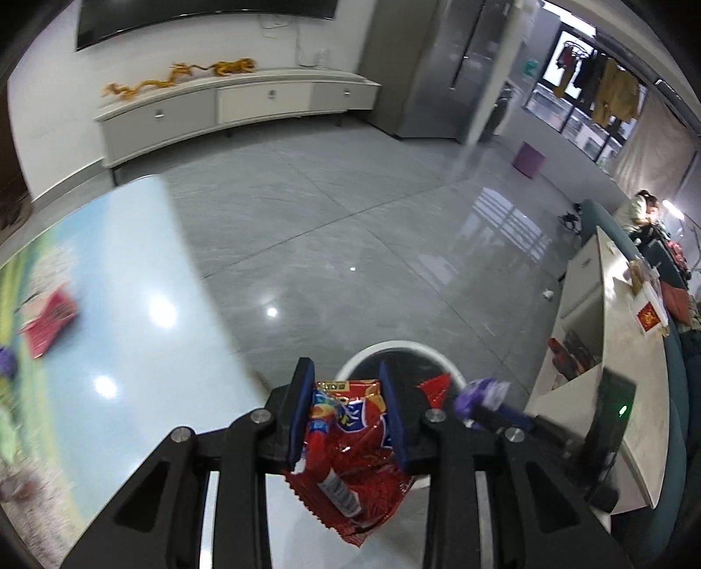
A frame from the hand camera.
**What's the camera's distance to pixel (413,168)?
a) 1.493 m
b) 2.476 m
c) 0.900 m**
a) 1.493 m

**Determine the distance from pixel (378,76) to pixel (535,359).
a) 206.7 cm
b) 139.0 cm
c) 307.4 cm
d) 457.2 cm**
a) 206.7 cm

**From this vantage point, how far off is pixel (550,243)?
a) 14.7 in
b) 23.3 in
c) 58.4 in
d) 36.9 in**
c) 58.4 in

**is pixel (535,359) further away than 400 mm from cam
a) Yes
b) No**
a) Yes

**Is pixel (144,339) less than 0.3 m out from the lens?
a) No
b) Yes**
b) Yes

